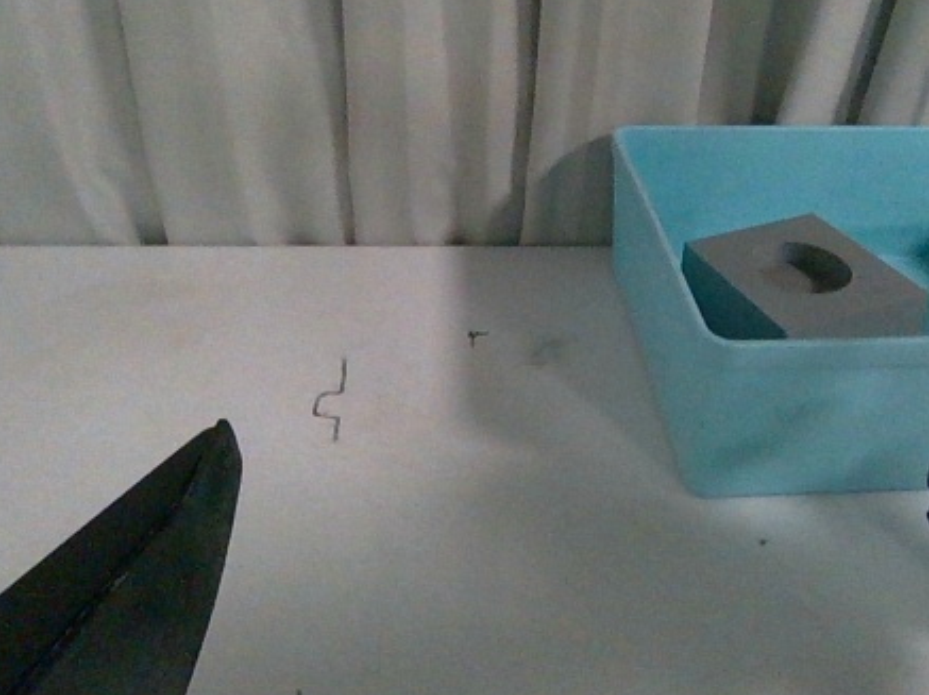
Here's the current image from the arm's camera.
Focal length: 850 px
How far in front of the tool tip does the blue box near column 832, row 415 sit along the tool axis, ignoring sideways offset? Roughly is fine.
9 inches or so.
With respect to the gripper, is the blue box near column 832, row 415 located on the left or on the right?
From what I can see, right.
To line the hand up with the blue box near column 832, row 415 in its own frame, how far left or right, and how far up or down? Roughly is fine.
Move the gripper 6 inches right and 7 inches down.
